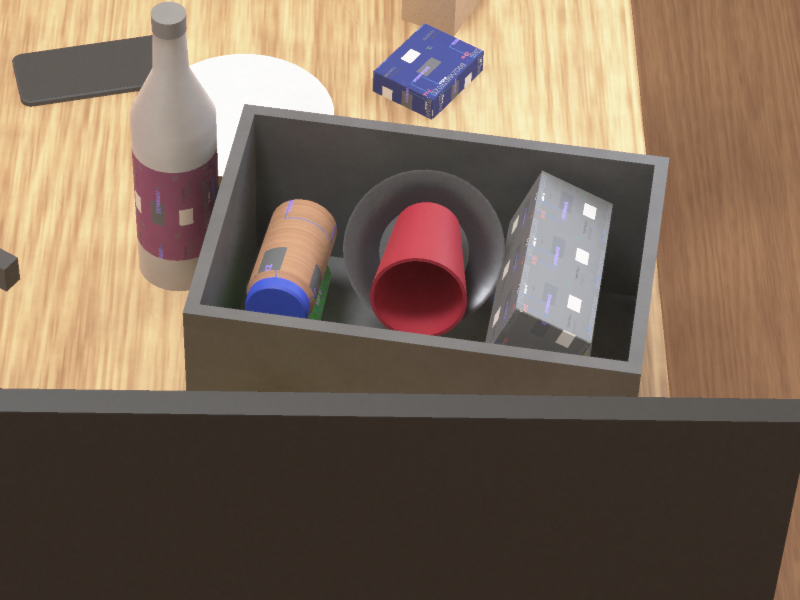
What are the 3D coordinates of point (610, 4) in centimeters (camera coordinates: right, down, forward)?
(21.6, -30.3, 279.1)

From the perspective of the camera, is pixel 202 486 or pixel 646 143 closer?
pixel 202 486

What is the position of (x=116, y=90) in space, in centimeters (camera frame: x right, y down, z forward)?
(-27.8, -20.6, 267.1)

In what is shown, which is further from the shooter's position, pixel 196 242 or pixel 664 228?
pixel 664 228

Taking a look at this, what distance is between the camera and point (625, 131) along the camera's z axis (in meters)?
2.659

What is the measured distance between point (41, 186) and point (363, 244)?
0.380 metres

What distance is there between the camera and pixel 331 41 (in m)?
2.740

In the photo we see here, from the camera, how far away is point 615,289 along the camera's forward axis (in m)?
2.499

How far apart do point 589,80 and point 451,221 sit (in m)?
0.432

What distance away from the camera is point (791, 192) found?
365.8cm

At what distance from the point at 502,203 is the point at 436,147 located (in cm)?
8.5

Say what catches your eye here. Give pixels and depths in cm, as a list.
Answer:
- box [551,269]: 229.6 cm

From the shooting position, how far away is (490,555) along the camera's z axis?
73.25 inches

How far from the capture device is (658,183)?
2364 mm

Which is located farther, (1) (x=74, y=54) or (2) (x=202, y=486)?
(1) (x=74, y=54)

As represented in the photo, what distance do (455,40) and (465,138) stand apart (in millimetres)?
328

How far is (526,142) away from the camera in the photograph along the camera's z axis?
7.860 ft

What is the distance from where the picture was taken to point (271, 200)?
8.156ft
